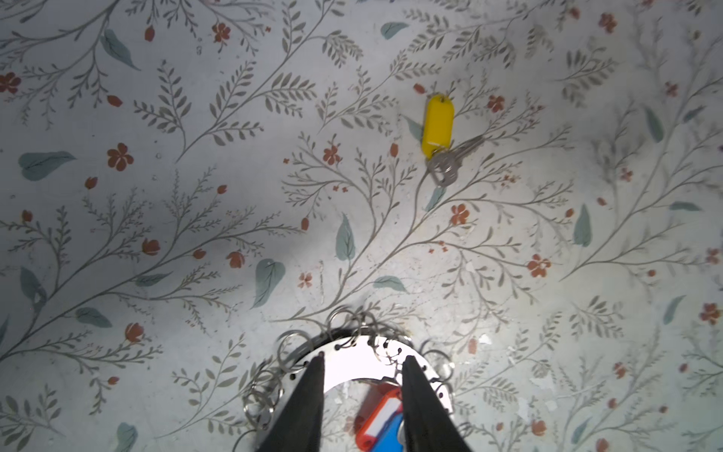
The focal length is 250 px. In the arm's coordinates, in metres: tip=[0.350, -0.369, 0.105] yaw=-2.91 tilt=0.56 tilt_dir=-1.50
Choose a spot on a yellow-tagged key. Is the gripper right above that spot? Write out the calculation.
Yellow-tagged key: at (439, 124)
Spot straight below the gripper: (346, 313)
Offset right in the picture ≈ 0.070 m
Offset up in the picture ≈ 0.131 m
Picture right, in the arm's axes = (cos(yaw), sin(yaw)) = (cos(-2.91), sin(-2.91)) = (-0.973, -0.230)
Picture up, in the arm's axes = (-sin(yaw), cos(yaw)) = (0.230, -0.973)
Move = offset right · picture right + offset up · picture up = 0.070 · (-0.973, -0.230) + 0.131 · (0.230, -0.973) = (-0.038, -0.144) m
Target = tip + move = (0.350, -0.369) + (-0.038, -0.144) = (0.312, -0.513) m
Length of the move = √((-0.038)² + (-0.144)²) = 0.149 m
Lined up (within 0.02 m)? 0.149 ≥ 0.02, so no
